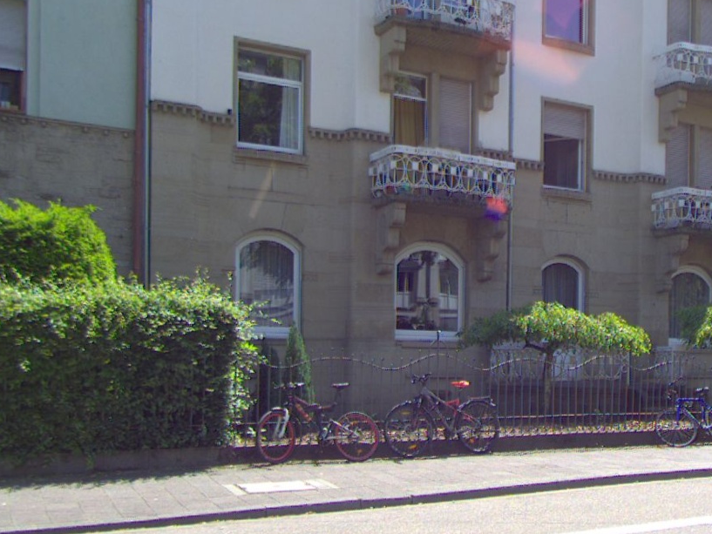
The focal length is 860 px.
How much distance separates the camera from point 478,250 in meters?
18.8

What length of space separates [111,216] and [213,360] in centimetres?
638

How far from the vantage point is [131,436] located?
10.4 metres

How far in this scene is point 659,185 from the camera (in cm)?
2089

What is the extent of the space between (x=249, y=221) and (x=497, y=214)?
5198 mm

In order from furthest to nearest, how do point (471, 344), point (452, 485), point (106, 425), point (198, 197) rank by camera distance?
point (471, 344) → point (198, 197) → point (106, 425) → point (452, 485)

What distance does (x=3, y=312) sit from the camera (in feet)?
32.7

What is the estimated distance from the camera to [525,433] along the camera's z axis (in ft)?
41.2

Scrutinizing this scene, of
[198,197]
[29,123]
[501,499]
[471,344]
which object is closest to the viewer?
[501,499]

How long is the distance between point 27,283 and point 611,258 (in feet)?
48.9

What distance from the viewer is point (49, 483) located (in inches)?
354

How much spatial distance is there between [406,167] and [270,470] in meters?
10.6

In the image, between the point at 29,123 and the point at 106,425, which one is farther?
the point at 29,123

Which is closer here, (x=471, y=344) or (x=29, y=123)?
(x=29, y=123)

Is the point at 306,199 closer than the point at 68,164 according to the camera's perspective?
No

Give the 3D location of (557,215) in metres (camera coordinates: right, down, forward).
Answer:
(4.90, -1.21, 20.61)

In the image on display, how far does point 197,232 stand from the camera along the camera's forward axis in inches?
672

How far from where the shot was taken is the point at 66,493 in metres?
8.49

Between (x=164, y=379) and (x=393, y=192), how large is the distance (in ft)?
26.1

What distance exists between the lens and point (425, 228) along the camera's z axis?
18.6m

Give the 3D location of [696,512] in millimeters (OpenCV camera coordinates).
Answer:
(3190, 2204, 7608)

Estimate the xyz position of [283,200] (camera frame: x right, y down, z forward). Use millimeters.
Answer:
(-1408, -1248, 17753)

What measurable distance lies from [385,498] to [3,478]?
393cm
